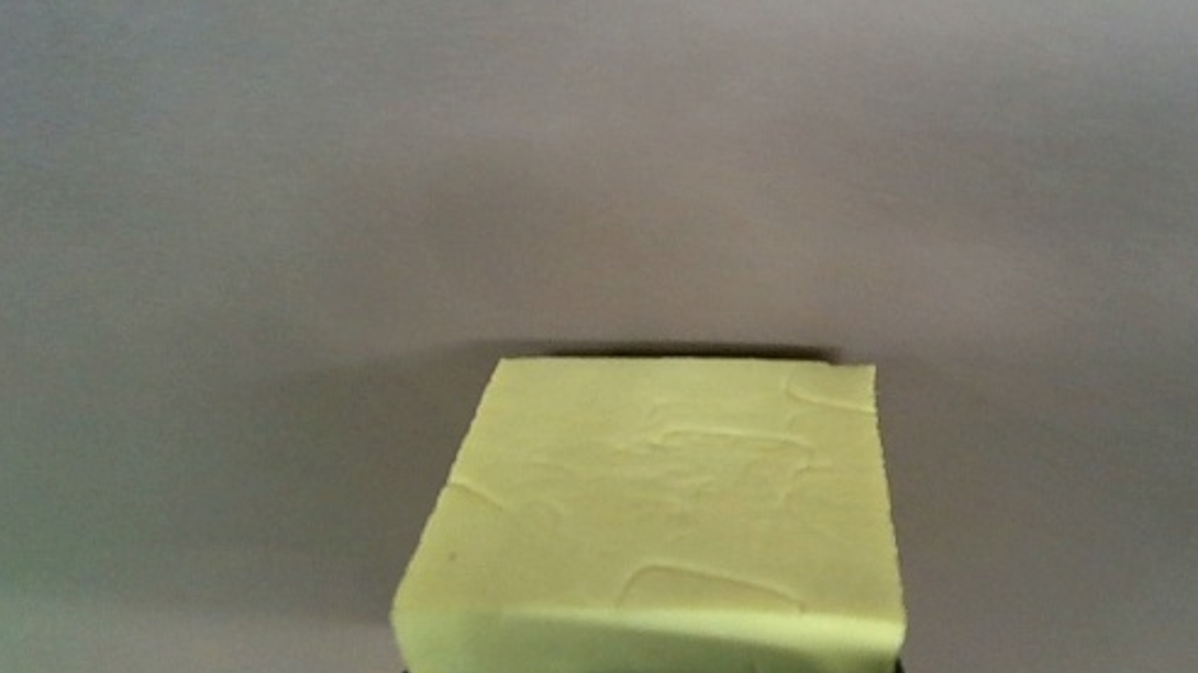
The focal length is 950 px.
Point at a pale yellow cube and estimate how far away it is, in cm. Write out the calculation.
Position in the image: (652, 605)
Edges: (394, 625), (903, 625)
Apparent size = 903 - 394 = 509 px
Physical size ~ 6.2 cm
Depth = focal length * physical size / apparent size = 950 * 6.2 / 509 = 11.6 cm
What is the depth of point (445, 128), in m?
0.155
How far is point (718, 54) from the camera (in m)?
0.148
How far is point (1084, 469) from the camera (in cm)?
17.9
